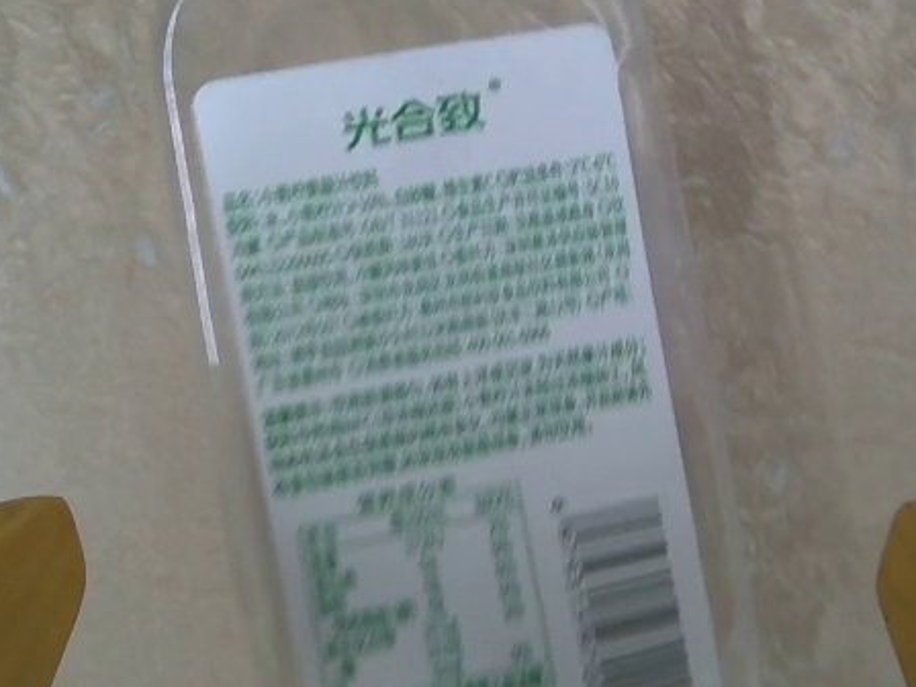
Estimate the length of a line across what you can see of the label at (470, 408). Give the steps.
Real size ≈ 5.1 cm
Edge pixels: (261, 444), (666, 375)
Size in pixels = √((666 - 261)² + (444 - 375)²) = 411 px
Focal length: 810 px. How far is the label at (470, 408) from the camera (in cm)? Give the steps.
Depth = focal length · real size / size in pixels = 810 · 5.1 / 411 = 10.1 cm
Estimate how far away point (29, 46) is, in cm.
13.4
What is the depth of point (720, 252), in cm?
14.6
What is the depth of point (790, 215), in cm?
14.8
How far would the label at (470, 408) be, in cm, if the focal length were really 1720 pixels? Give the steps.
Depth = focal length · real size / size in pixels = 1720 · 5.1 / 411 = 21.3 cm
